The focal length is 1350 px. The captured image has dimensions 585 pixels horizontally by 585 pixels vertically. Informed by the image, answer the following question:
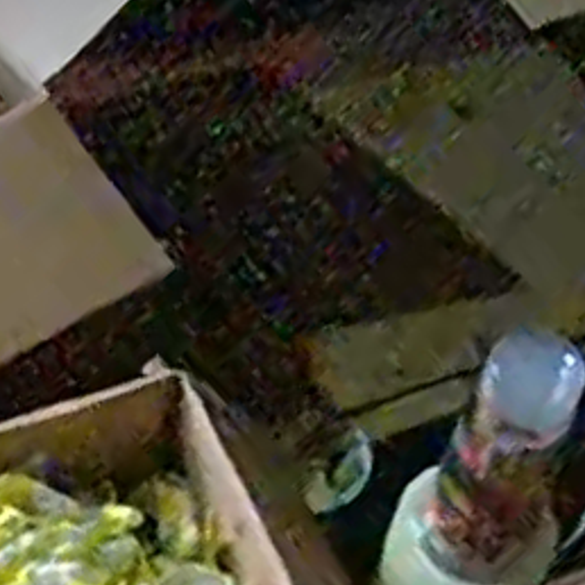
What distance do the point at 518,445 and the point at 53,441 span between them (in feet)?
0.707

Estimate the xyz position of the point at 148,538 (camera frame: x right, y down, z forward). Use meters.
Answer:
(-0.066, 0.113, 0.614)

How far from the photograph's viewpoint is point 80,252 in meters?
0.706

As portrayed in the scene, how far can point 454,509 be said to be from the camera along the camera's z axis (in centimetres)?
59.8

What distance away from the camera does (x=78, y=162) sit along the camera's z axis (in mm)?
707

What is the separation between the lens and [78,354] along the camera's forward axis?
70.6cm

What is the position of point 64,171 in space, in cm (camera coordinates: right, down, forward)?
(-11.9, -6.3, 70.4)

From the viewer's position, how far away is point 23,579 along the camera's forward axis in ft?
1.738

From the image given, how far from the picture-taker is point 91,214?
707mm

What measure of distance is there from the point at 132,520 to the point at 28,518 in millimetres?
50

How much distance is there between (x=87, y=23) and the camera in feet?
2.811

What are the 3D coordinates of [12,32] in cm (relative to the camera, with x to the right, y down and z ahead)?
(-17.7, -16.3, 86.0)

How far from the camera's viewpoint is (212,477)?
0.601 metres

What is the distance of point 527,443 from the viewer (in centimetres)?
54.2
